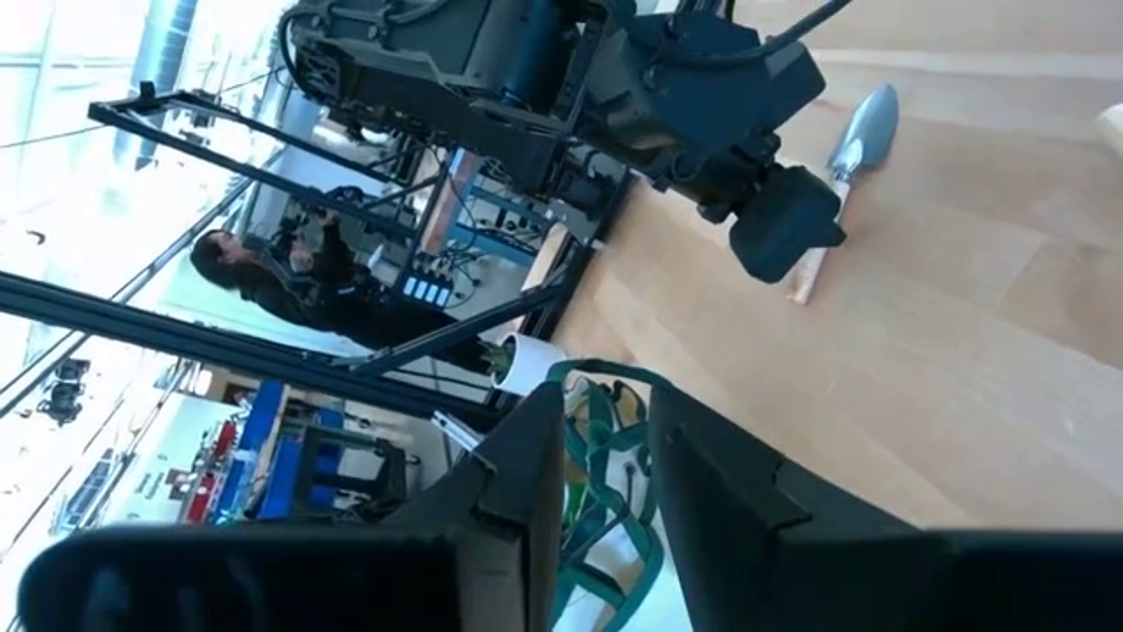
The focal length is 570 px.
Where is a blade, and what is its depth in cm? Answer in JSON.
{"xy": [860, 151], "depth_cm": 40.1}
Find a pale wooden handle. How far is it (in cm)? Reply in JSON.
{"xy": [801, 295], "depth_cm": 41.9}
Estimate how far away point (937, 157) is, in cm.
35.7
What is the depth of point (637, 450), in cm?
35.0
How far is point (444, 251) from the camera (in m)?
2.132
